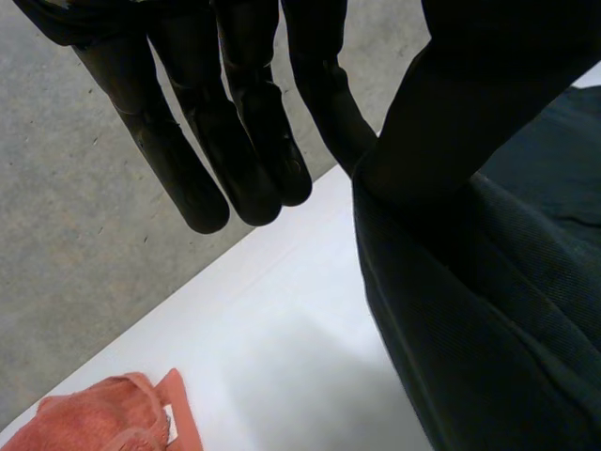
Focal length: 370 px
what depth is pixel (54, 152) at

508 millimetres

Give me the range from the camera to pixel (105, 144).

534 millimetres

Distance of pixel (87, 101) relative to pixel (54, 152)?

86 millimetres

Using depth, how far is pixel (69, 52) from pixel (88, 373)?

451 millimetres

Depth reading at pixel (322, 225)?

527 millimetres

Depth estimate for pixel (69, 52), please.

496 millimetres

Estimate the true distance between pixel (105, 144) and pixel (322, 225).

337 millimetres

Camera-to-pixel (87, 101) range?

515 millimetres

